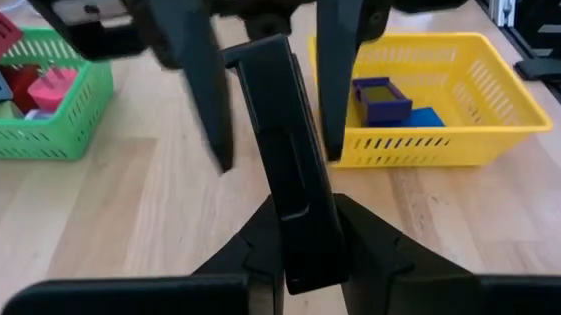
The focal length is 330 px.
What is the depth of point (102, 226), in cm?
22.5
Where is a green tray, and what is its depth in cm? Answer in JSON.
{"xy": [49, 139], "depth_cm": 23.0}
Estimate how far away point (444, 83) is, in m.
0.302
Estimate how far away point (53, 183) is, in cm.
24.7
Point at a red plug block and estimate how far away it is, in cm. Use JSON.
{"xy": [49, 88], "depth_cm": 25.2}
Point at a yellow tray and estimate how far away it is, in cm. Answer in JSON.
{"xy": [447, 69], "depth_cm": 29.4}
